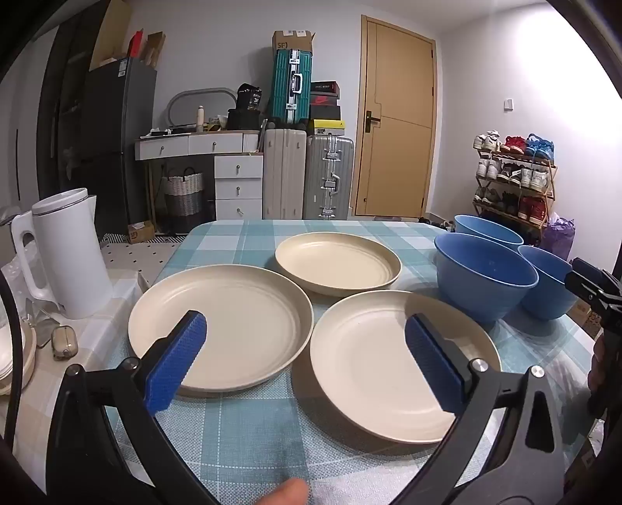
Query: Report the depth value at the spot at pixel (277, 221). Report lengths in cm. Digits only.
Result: 66.2
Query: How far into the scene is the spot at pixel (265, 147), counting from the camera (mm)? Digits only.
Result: 1745
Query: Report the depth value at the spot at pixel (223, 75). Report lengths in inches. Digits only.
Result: 73.4
